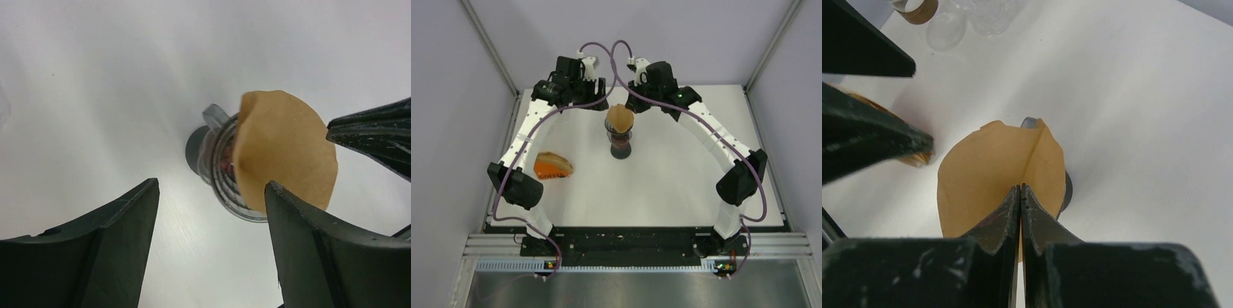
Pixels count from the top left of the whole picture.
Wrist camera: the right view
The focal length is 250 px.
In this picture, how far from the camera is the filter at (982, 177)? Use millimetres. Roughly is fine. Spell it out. one hundred eighty-three millimetres
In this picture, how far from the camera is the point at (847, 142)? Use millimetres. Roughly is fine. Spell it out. one hundred nineteen millimetres
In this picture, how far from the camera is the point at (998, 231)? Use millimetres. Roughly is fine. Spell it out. eighty-one millimetres
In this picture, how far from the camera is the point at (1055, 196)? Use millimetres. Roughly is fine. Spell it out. one hundred eighty-seven millimetres
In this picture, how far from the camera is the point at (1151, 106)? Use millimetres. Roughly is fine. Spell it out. three hundred ninety-three millimetres
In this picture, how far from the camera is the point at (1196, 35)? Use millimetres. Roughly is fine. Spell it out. three hundred ninety-two millimetres
